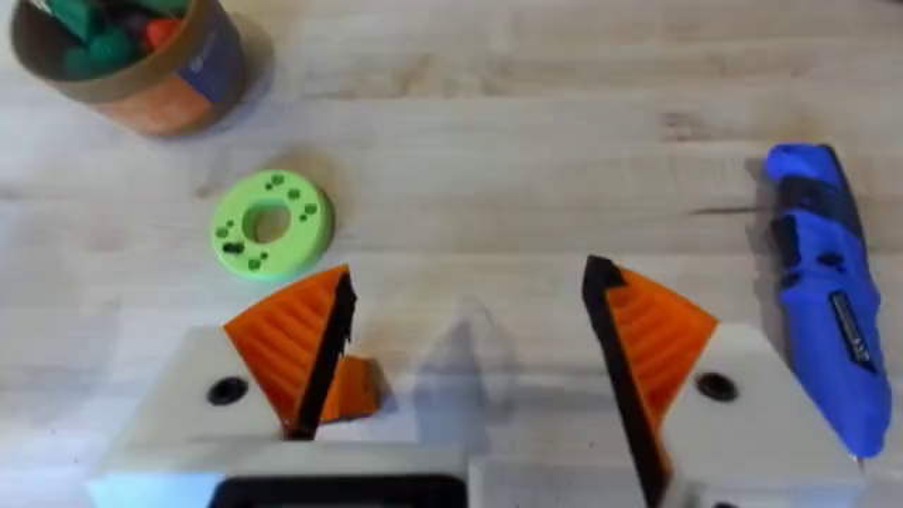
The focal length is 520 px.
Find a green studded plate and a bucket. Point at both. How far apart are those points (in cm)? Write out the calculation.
Green studded plate: at (274, 189), depth ≈ 40.4 cm
Bucket: at (174, 92), depth ≈ 38.7 cm
Difference across the image ≈ 10.0 cm
Depth difference = 40.4 − 38.7 = 1.7 cm
Total distance = √(difference across the image² + depth difference²) = √(10.0² + 1.7²) = 10.1 cm
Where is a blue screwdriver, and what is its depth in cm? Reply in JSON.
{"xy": [828, 291], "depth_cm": 33.3}
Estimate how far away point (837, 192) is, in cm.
35.4
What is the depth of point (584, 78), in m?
0.43
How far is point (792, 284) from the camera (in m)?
0.35
